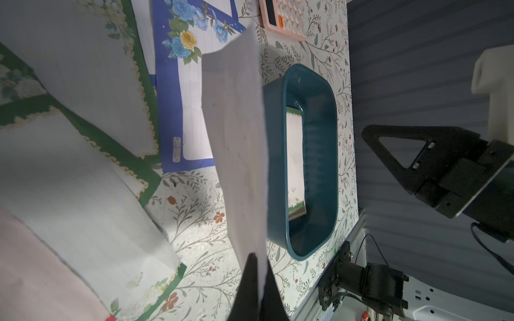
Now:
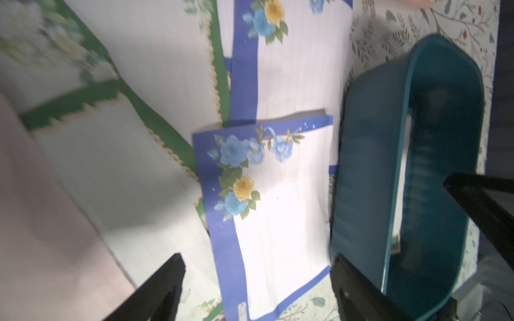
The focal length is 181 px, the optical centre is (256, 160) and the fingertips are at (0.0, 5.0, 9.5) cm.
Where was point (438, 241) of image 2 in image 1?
[326, 199]
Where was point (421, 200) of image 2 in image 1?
[317, 173]
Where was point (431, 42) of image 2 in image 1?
[297, 69]
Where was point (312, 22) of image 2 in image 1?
[220, 48]
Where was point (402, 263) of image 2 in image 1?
[308, 221]
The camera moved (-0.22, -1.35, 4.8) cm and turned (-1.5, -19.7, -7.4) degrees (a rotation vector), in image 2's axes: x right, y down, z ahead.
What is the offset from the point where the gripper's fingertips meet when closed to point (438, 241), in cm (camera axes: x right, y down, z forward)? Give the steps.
Match in image 1: (326, 199)
Lens distortion: small
With the camera's turn undone = (326, 199) rotated by (1.5, 19.7, 7.4) degrees = (404, 217)
Disparity in x = 404 - 438 = -34 px
Pixels from centre = 404 - 256 = 148 px
Depth = (focal length · move right - pixels from centre · move ahead) / disparity = (181 · (-0.22) - 148 · 4.8) / (-34) = (-39.82 - 710.4) / (-34) = -750.22 / (-34) = 22.1 cm
Right of the camera ≈ 22.3 cm
Down from the camera ≈ 9.4 cm
From the fingertips = (right, down, depth) - fingertips = (22.3, 9.4, 22.1) - (0.0, 5.0, 9.5) = (22.3, 4.4, 12.6) cm
Would closing now pinch that exact spot? no
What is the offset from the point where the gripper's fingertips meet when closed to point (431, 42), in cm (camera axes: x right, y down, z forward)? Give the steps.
Match in image 1: (297, 69)
Lens distortion: small
With the camera's turn undone = (297, 69) rotated by (1.5, 19.7, 7.4) degrees = (387, 58)
Disparity in x = 387 - 431 = -44 px
Pixels from centre = 387 - 256 = 131 px
Depth = (focal length · move right - pixels from centre · move ahead) / disparity = (181 · (-0.22) - 131 · 4.8) / (-44) = (-39.82 - 628.8) / (-44) = -668.62 / (-44) = 15.2 cm
Right of the camera ≈ 14.8 cm
Down from the camera ≈ -9.3 cm
From the fingertips = (right, down, depth) - fingertips = (14.8, -9.3, 15.2) - (0.0, 5.0, 9.5) = (14.8, -14.3, 5.7) cm
Would closing now pinch that exact spot? no
